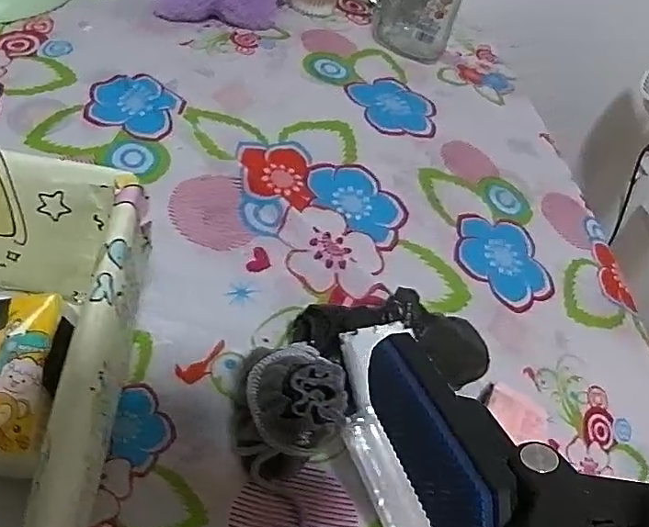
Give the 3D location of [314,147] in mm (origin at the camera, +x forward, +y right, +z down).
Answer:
(407, -6, -84)

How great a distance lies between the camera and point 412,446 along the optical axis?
10.4 centimetres

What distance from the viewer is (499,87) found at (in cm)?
56.6

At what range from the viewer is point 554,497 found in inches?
3.04

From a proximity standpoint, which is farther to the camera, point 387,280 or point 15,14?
point 15,14

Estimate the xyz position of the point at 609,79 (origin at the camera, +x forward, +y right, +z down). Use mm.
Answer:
(767, 460, -254)

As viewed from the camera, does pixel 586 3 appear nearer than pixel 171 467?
No

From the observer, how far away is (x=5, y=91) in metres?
0.359

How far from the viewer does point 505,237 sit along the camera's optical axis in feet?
1.314

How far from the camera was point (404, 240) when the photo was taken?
367mm

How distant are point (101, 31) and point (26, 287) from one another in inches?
12.19

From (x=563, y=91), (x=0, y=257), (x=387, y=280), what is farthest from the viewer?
(x=563, y=91)

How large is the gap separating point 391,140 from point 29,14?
1.142 feet

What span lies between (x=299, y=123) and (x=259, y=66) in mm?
83

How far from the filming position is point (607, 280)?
40.5 cm

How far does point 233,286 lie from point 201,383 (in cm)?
6.3

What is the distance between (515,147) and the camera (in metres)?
0.490

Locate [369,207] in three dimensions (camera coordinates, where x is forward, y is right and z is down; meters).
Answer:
(0.379, 0.030, -0.037)

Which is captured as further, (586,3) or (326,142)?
(586,3)

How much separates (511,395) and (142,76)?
1.142 ft

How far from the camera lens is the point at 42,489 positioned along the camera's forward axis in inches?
4.82

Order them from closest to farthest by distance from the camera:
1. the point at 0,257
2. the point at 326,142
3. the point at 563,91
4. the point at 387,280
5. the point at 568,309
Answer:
the point at 0,257 < the point at 387,280 < the point at 568,309 < the point at 326,142 < the point at 563,91
